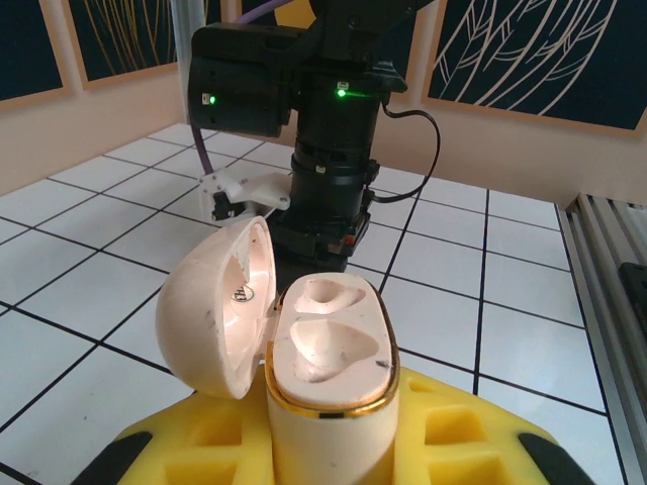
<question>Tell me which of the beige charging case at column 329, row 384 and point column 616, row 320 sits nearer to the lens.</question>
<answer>The beige charging case at column 329, row 384.</answer>
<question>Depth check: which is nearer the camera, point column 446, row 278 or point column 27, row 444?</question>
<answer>Point column 27, row 444.</answer>
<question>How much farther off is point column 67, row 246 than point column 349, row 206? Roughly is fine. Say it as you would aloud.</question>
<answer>Fourteen centimetres.</answer>
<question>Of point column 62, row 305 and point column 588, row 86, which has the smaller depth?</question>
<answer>Point column 62, row 305.</answer>
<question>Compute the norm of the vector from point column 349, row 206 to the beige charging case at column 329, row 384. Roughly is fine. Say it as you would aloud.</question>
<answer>Twenty-five centimetres.</answer>
